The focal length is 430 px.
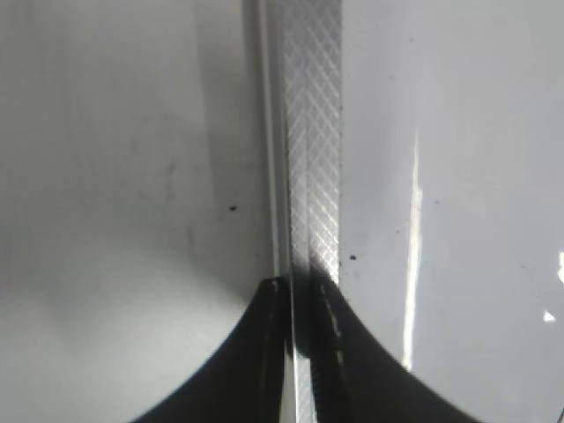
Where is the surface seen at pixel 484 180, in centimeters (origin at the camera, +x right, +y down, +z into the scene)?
(6.1, -0.5, 13.1)

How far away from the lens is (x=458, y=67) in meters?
0.116

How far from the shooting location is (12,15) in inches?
3.29

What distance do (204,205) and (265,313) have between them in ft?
0.103

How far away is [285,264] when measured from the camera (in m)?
0.117

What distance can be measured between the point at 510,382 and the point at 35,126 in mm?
179

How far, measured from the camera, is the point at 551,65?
125 millimetres

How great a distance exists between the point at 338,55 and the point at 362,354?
0.065 metres

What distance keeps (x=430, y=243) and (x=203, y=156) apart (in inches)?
2.91

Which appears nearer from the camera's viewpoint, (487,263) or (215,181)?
(215,181)

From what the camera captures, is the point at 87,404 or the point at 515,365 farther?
the point at 515,365

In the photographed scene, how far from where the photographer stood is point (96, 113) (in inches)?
3.76

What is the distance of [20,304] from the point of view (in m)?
0.104

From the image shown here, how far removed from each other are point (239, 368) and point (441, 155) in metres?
0.082

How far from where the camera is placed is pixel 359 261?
0.127 m

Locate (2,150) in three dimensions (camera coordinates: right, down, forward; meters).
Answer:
(-0.059, -0.010, 0.093)

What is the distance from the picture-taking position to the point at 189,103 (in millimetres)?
100

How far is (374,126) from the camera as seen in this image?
114 mm

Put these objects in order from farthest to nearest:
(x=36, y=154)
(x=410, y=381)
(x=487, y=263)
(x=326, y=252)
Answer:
1. (x=487, y=263)
2. (x=326, y=252)
3. (x=36, y=154)
4. (x=410, y=381)

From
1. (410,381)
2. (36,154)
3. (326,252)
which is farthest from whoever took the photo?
(326,252)

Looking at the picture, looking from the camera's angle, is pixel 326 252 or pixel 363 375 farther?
pixel 326 252

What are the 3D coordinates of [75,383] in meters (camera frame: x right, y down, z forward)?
(-0.054, 0.049, 0.114)

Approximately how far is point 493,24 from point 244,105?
6.9 cm
